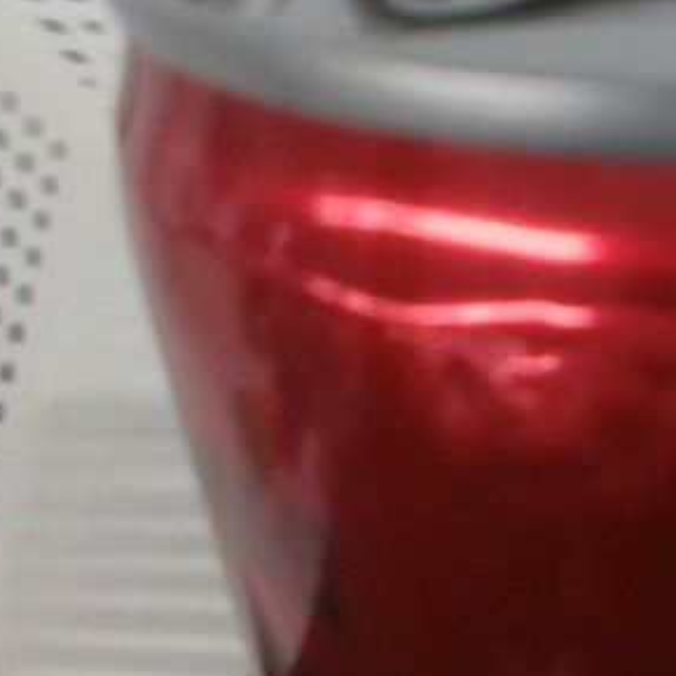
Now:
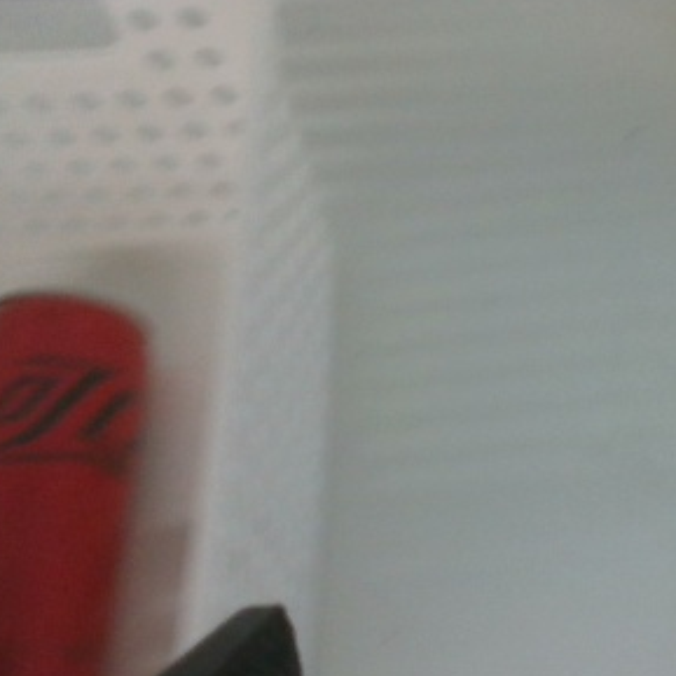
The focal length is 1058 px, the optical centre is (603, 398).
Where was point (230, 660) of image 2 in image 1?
on the gripper
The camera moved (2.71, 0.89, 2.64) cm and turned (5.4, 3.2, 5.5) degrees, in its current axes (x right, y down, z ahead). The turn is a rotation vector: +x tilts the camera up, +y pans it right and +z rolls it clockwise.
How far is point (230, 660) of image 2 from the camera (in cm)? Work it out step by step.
Match in image 1: it moves with the camera, so can't triangulate
Estimated depth ≈ 10.0 cm
